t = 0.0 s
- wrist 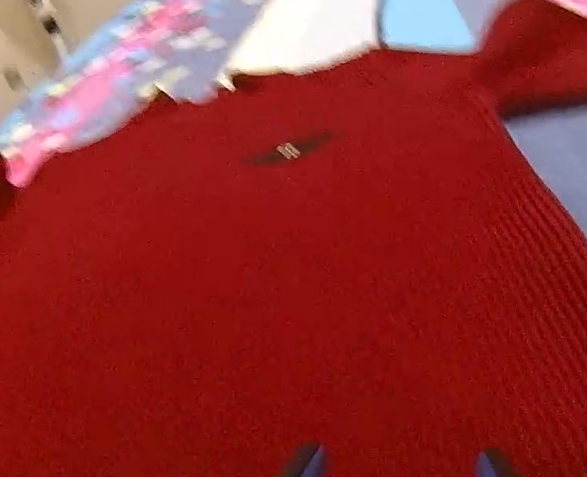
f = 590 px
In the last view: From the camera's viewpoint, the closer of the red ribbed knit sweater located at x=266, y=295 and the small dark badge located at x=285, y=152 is the red ribbed knit sweater.
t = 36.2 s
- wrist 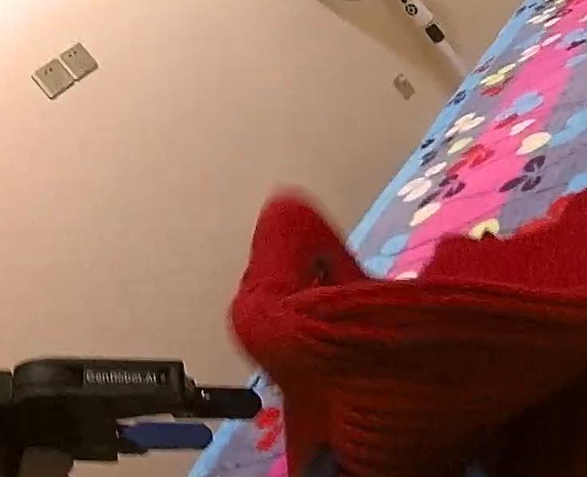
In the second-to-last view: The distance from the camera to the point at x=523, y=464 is 204 millimetres.
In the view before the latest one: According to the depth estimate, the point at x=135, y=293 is 377 millimetres from the camera.
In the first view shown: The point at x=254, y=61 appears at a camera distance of 740 millimetres.
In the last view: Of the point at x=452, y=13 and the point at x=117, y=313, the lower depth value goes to the point at x=117, y=313.
